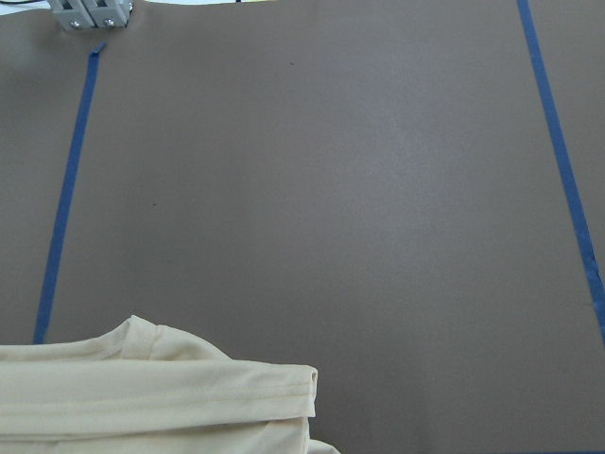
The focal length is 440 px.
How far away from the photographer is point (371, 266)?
320 mm

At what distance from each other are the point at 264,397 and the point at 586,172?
29.4 cm

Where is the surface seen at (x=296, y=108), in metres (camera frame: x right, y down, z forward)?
(-0.006, -0.101, 0.376)

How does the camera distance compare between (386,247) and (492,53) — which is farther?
(492,53)

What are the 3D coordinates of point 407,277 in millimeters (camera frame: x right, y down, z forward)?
(75, 38, 316)

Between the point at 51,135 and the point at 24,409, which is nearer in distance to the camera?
the point at 24,409

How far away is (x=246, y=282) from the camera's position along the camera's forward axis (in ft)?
1.042

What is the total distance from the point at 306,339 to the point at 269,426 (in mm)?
59

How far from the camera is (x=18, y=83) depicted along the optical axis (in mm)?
403

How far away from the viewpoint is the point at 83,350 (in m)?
0.305

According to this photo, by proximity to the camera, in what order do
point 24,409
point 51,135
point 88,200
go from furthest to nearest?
1. point 51,135
2. point 88,200
3. point 24,409

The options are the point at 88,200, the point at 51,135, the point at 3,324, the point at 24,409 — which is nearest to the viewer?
the point at 24,409

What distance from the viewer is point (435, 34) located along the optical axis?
0.399 metres

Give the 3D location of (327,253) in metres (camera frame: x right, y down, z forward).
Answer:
(0.018, 0.020, 0.324)

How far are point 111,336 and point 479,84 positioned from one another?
356 mm

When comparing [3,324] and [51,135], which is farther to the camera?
[51,135]

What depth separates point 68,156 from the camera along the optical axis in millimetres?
369

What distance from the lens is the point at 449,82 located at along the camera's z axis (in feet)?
1.241

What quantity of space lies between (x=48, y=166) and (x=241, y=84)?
0.178m

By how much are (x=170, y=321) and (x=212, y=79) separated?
0.706 feet

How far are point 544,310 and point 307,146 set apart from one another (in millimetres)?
214

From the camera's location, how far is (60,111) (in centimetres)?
38.8

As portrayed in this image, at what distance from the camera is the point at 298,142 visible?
1.191 ft
